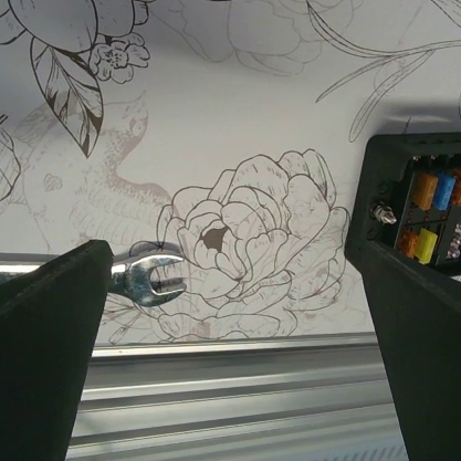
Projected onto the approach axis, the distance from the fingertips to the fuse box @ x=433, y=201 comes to 7.0 cm.
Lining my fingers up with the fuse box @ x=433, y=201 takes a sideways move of 11.5 cm to the right.
